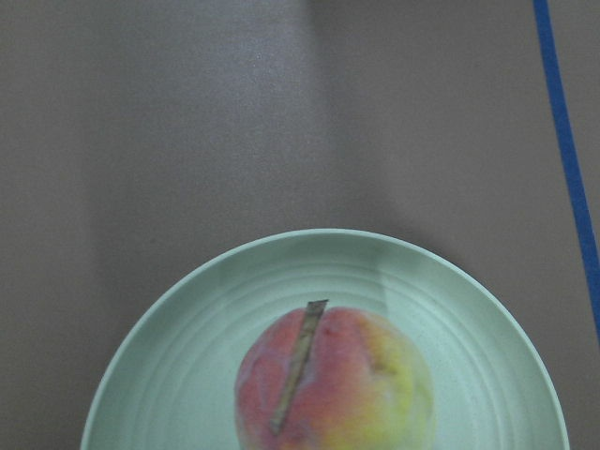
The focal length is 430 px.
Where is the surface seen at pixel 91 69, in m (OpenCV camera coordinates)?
(-0.117, -0.086, 0.241)

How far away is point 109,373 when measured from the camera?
0.639 ft

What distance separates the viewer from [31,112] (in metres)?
0.24

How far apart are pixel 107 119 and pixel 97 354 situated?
0.13m

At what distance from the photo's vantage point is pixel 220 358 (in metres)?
0.22

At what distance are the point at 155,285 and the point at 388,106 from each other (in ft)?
0.54

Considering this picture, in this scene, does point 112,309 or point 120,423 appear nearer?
point 120,423

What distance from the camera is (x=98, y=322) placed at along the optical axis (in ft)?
0.74

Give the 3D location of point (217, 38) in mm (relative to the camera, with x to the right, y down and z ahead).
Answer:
(-47, -106, 249)

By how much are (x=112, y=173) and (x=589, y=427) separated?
0.979 ft

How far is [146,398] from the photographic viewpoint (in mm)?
208

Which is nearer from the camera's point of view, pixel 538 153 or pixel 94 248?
pixel 94 248

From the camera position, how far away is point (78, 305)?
226 mm

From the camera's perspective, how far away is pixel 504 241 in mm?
249

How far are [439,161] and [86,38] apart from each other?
0.697 feet

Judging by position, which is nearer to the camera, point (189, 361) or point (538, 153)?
point (189, 361)

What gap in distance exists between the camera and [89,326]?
0.23 metres

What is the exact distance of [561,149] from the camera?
0.849ft

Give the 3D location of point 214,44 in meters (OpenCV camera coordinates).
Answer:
(-0.049, -0.103, 0.249)

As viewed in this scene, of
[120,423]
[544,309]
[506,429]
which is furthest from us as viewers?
[544,309]

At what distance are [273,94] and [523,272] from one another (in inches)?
6.93

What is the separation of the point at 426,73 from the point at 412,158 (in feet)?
0.17

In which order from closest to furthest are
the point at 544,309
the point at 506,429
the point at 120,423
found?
the point at 120,423
the point at 506,429
the point at 544,309
